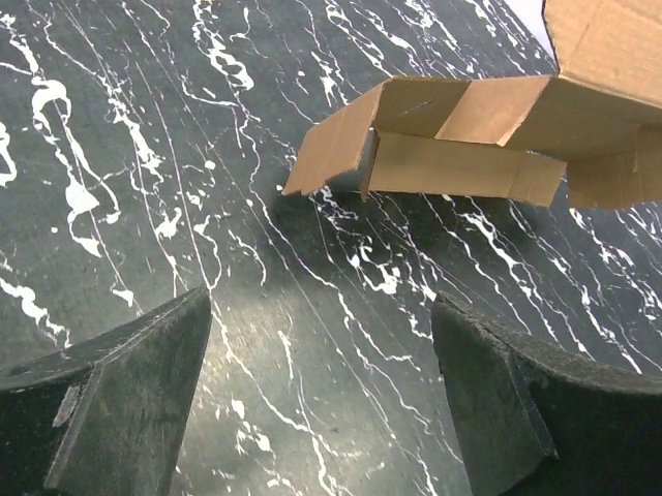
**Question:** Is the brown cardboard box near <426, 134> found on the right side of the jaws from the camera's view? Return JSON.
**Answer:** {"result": true}

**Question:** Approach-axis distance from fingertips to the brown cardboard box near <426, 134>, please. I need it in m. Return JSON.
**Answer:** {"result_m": 0.17}

